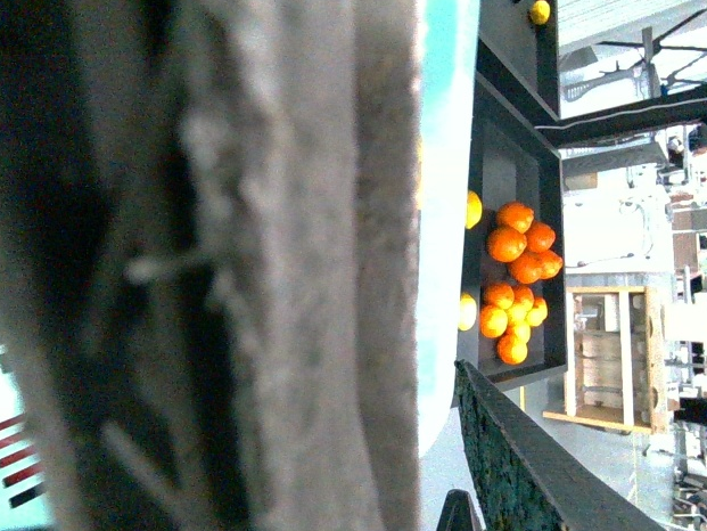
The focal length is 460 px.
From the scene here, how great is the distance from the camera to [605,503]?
61mm

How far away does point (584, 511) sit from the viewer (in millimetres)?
59

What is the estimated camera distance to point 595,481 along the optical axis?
65 millimetres

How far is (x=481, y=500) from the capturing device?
8.3 centimetres

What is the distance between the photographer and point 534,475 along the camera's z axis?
0.065m

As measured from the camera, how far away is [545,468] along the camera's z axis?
0.066 m
